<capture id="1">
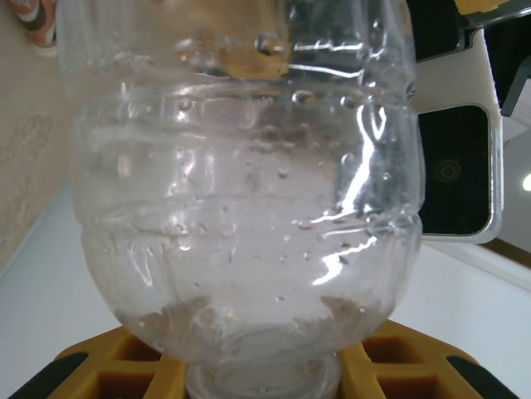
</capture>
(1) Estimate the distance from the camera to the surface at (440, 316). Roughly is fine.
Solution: 88 cm.
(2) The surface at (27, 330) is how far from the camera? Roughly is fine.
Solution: 62 cm.
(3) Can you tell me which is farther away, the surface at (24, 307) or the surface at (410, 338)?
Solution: The surface at (24, 307).
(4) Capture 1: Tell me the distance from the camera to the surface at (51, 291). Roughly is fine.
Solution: 65 cm.
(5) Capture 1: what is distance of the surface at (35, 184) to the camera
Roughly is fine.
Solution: 56 cm.
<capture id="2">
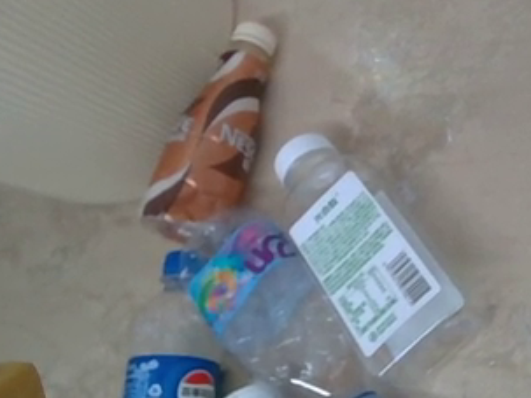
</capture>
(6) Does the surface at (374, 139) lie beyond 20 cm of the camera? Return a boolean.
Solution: True
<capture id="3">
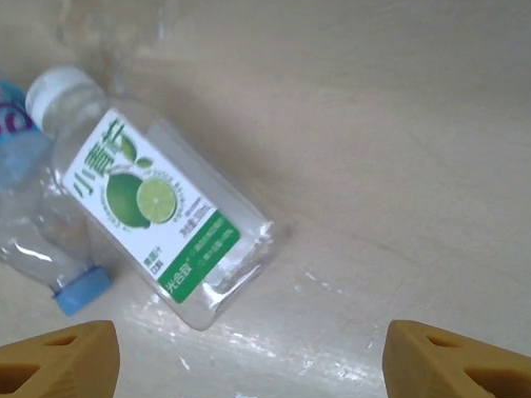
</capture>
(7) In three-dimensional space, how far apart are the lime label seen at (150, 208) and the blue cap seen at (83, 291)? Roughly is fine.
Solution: 8 cm.
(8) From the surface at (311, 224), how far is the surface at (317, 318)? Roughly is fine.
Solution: 5 cm.
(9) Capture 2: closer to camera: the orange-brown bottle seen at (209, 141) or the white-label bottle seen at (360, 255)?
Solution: The white-label bottle.
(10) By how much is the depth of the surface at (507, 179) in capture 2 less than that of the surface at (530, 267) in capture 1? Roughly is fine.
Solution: 65 cm.
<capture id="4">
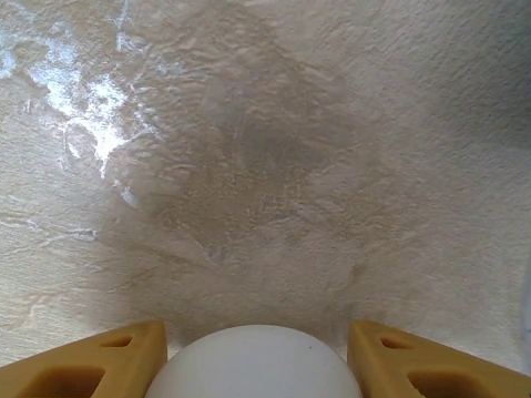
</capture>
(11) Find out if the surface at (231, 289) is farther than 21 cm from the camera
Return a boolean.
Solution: False
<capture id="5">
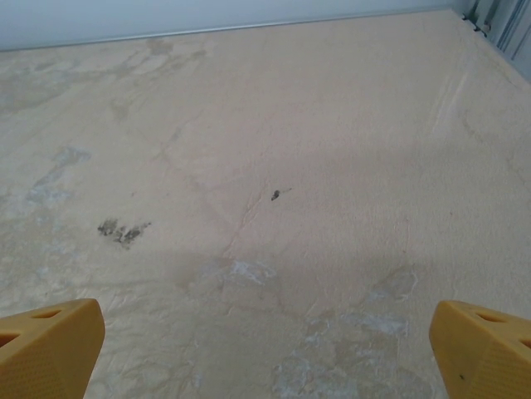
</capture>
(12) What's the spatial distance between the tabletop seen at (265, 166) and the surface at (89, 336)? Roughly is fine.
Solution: 16 cm.
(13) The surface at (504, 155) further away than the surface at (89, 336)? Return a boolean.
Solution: True
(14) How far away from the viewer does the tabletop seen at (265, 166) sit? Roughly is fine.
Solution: 23 cm.
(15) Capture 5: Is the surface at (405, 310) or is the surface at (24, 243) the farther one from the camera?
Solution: The surface at (24, 243).
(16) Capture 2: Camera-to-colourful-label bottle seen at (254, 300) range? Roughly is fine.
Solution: 40 cm.
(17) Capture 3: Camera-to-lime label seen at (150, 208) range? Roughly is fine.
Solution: 21 cm.
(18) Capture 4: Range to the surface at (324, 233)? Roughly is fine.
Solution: 9 cm.
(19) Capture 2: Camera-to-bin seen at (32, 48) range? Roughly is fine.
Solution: 42 cm.
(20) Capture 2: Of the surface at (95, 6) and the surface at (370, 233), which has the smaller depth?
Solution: The surface at (370, 233).
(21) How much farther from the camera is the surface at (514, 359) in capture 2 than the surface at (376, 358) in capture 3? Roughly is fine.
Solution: 11 cm.
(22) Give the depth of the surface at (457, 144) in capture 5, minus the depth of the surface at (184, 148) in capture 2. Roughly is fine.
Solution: -23 cm.
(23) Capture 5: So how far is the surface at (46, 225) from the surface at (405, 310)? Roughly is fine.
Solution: 22 cm.
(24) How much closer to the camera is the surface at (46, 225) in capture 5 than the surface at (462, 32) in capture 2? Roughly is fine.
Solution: 21 cm.
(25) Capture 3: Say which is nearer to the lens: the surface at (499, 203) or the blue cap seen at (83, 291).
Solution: The surface at (499, 203).
